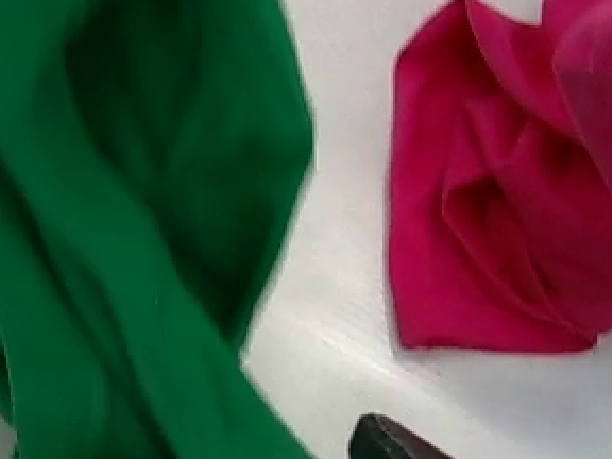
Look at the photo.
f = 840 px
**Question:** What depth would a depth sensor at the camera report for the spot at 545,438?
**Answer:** Roughly 13.6 in.

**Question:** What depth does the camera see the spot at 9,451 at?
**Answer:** Close to 12.3 in.

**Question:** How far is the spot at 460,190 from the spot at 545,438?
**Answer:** Around 4.2 in, point to point.

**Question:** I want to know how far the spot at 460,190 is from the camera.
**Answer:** About 14.3 in.

